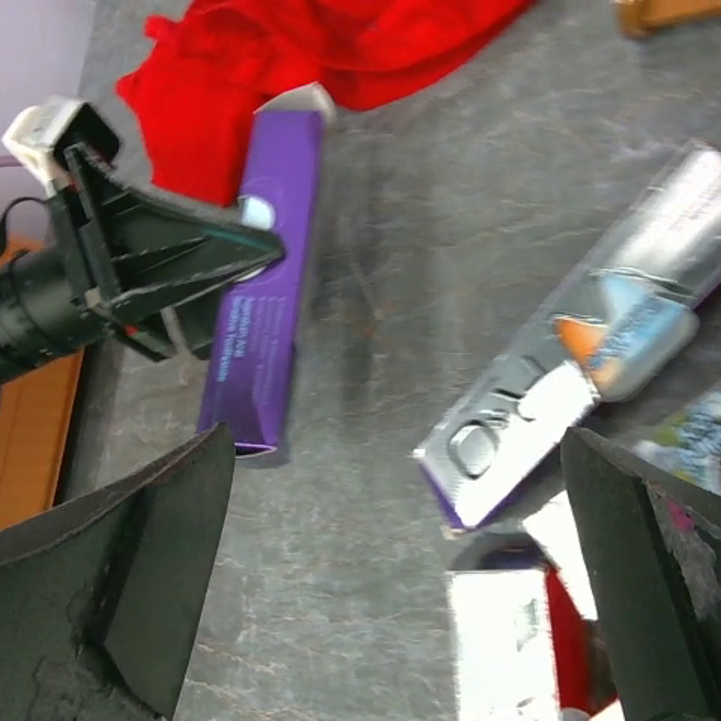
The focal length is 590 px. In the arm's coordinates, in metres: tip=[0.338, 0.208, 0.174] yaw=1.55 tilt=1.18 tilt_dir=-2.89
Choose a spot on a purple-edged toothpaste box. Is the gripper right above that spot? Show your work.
Purple-edged toothpaste box: pixel (251, 359)
Going straight down, the gripper lands at: (590, 469)
Offset right in the picture ≈ -0.132 m
Offset up in the picture ≈ 0.054 m
Picture right, in the arm's axes = (cos(yaw), sin(yaw)) = (cos(1.55), sin(1.55)) = (0.021, 1.000)
Picture up, in the arm's axes = (-sin(yaw), cos(yaw)) = (-1.000, 0.021)
Move = offset right × picture right + offset up × picture up = -0.132 × (0.021, 1.000) + 0.054 × (-1.000, 0.021) = (-0.057, -0.131) m
Target = tip + move = (0.338, 0.208) + (-0.057, -0.131) = (0.281, 0.077) m
Distance to move = √((-0.057)² + (-0.131)²) = 0.143 m
Lined up (within 0.02 m)? 0.143 ≥ 0.02, so no
